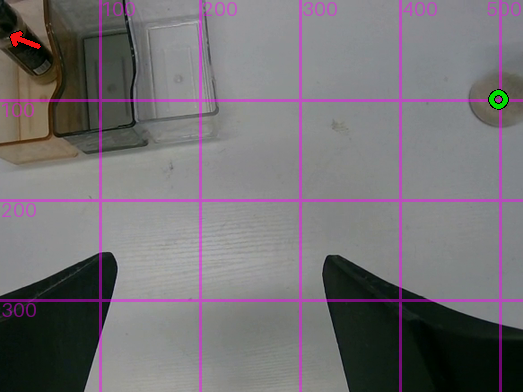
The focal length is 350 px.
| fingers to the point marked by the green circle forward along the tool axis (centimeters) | 26.0 |
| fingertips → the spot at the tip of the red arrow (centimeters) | 33.1 |
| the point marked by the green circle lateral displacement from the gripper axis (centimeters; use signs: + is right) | 29.3 |
